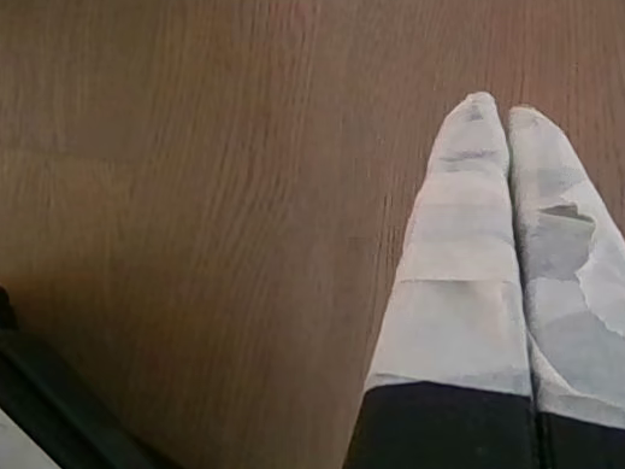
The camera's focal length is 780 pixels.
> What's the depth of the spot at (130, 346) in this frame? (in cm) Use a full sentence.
The spot at (130, 346) is at a depth of 63.4 centimetres.
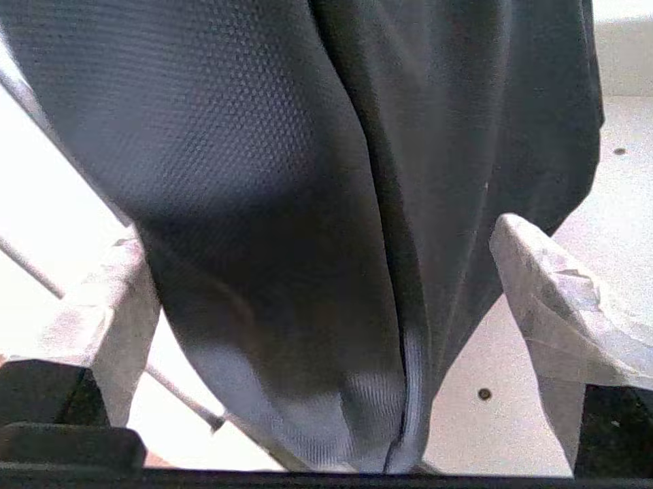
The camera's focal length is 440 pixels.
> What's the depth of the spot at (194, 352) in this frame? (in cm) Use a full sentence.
The spot at (194, 352) is at a depth of 11.7 centimetres.
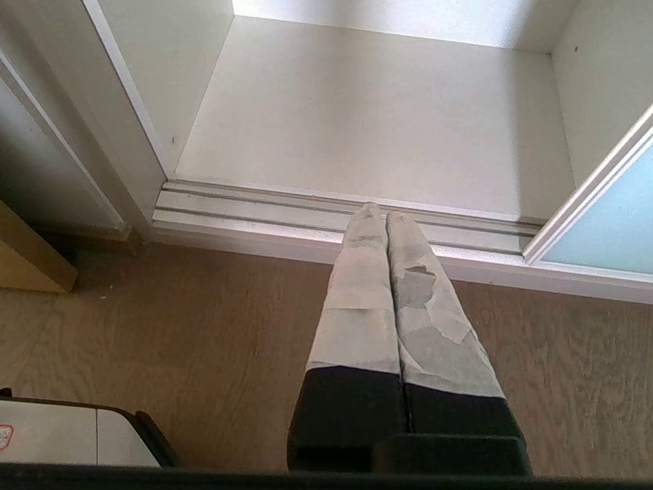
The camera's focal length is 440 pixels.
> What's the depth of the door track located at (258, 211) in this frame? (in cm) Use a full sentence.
The door track located at (258, 211) is at a depth of 77.2 centimetres.
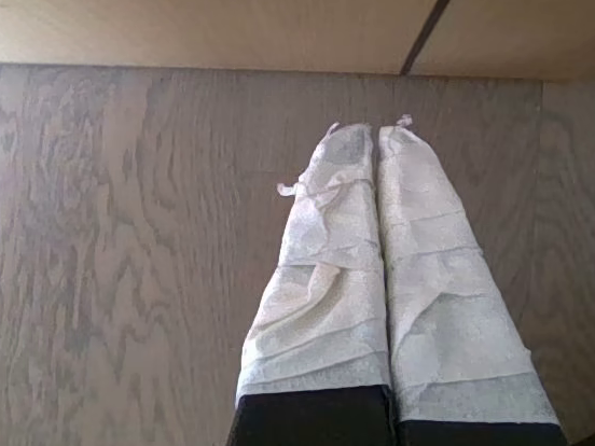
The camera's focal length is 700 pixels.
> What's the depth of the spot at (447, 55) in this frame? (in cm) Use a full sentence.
The spot at (447, 55) is at a depth of 51.4 centimetres.
